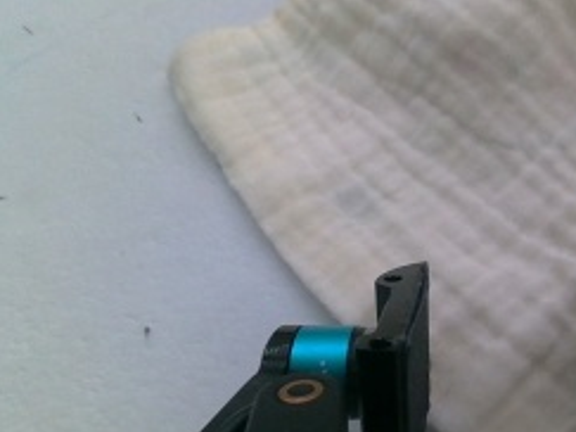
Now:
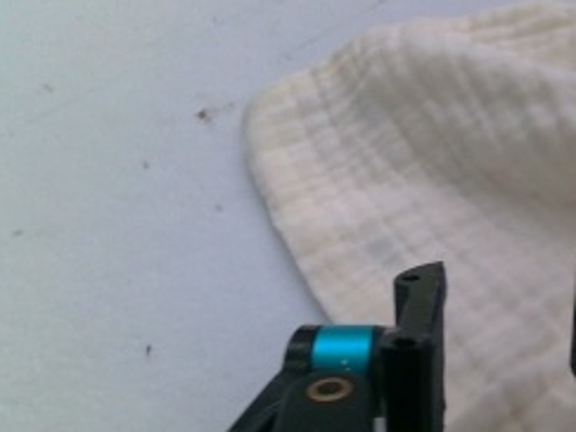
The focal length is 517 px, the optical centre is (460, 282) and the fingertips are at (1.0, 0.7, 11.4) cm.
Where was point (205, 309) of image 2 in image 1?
[207, 285]
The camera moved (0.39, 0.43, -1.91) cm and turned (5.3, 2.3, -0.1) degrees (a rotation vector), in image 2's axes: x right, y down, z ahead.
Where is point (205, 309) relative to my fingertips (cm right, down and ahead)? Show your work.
Same point in image 1: (207, 285)
Lens distortion: small
With the camera's turn undone = (207, 285) rotated by (-5.3, -2.3, 0.1) degrees = (179, 333)
Shift in x = 179 − 205 = -26 px
Pixels from centre = 179 − 460 = -281 px
Depth = (focal length × move right − pixels from centre × move ahead) / shift = (517 × 0.39 − (-281) × (-1.91)) / (-26) = (201.63 − 536.71) / (-26) = -335.08 / (-26) = 12.9 cm
Right of the camera = (x − centre x) × depth / focal length = (205 − 460) × 12.9 / 517 = -6.4 cm
Down from the camera = (y − centre y) × depth / focal length = (309 − 282) × 12.9 / 517 = 0.7 cm
Offset = (right, down, depth) − fingertips = (-6.4, 0.7, 12.9) − (1.0, 0.7, 11.4) = (-7.4, 0.0, 1.5) cm
Is that point where the fingertips would close? no
